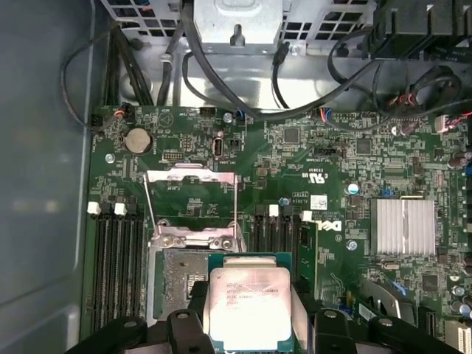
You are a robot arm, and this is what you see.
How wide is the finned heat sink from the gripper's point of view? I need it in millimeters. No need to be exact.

Approximately 48 mm.

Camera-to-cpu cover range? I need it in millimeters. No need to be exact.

Approximately 234 mm.

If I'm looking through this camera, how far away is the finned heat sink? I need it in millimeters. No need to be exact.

Approximately 217 mm.

